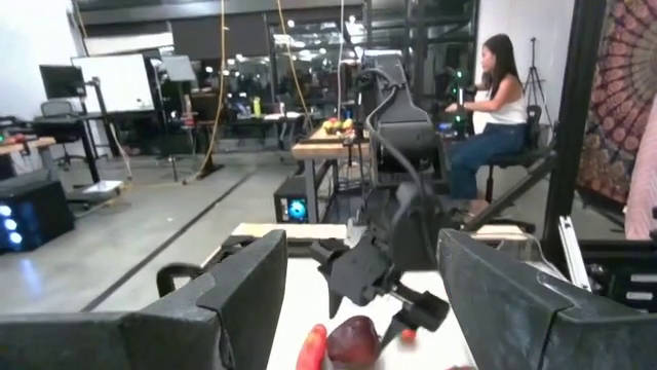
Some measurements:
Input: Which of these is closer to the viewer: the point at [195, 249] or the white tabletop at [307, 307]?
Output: the white tabletop at [307, 307]
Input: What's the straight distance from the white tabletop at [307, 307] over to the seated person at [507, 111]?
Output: approx. 249 cm
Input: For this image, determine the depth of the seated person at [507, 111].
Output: approx. 251 cm
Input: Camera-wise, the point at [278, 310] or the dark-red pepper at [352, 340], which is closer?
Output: the point at [278, 310]
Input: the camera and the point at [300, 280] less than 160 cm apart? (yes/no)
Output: yes
